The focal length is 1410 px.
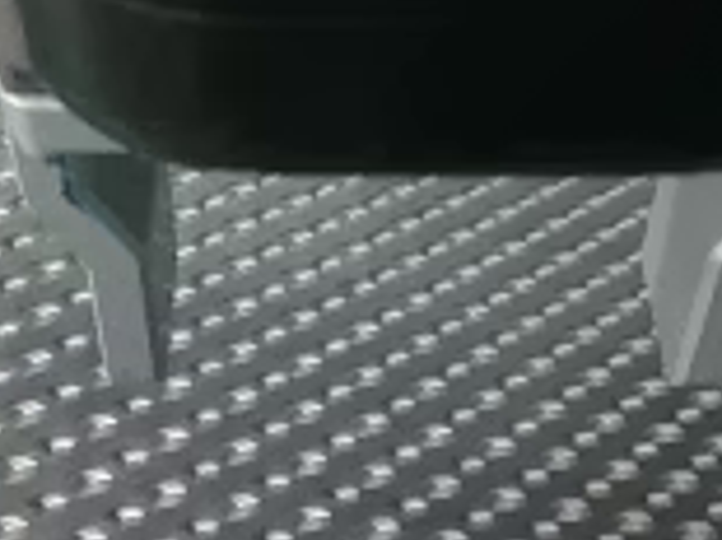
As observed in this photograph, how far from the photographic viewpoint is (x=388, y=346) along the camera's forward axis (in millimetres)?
446

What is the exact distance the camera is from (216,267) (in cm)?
44.9

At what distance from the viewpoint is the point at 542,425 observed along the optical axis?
44.0 cm

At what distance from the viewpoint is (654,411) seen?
46.2 cm

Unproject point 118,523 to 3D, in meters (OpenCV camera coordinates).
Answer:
(-0.063, 0.066, 0.366)

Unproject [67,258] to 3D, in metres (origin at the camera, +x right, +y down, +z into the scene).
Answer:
(-0.090, -0.004, 0.432)

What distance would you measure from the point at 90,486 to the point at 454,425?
0.375 ft

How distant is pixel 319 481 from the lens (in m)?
0.393

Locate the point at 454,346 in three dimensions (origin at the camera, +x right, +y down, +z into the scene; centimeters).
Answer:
(3.0, 2.5, 45.5)

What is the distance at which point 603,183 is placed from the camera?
56.0 cm

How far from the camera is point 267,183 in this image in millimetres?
491

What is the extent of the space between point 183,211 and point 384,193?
0.261 ft

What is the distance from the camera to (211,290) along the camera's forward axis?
1.443ft

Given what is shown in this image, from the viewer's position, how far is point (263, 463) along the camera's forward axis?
0.392 m

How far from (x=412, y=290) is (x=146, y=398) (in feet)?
0.365
